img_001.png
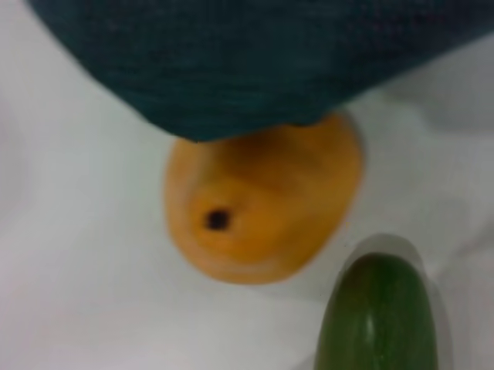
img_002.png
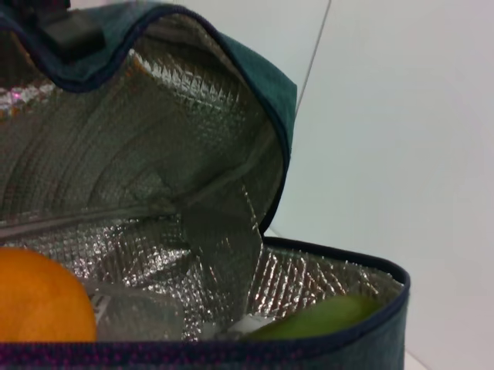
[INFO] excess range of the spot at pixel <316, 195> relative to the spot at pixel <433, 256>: 9.9 cm
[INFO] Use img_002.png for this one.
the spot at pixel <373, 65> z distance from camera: 40.3 cm
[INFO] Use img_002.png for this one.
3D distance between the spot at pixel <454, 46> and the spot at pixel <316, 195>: 19.3 cm
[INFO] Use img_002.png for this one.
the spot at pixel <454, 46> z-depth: 34.5 cm
